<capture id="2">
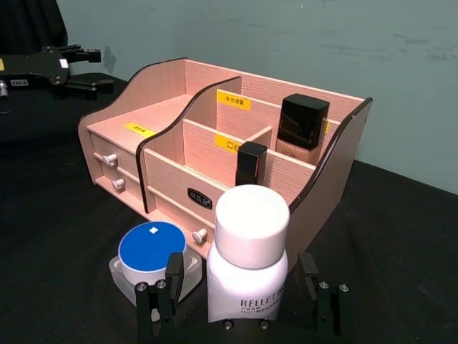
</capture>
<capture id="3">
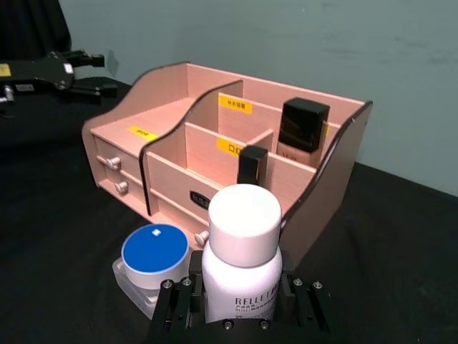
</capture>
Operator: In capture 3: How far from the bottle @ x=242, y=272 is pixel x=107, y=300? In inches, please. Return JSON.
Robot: {"estimate_in": 7.0}
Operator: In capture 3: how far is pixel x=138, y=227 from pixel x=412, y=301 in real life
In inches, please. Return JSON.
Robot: {"estimate_in": 11.2}
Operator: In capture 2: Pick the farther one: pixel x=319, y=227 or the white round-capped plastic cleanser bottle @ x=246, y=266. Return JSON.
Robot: {"estimate": "pixel x=319, y=227"}
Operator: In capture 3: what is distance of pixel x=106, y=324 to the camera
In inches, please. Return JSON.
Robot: {"estimate_in": 9.0}
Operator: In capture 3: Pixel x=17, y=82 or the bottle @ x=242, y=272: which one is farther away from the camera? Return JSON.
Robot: {"estimate": "pixel x=17, y=82"}
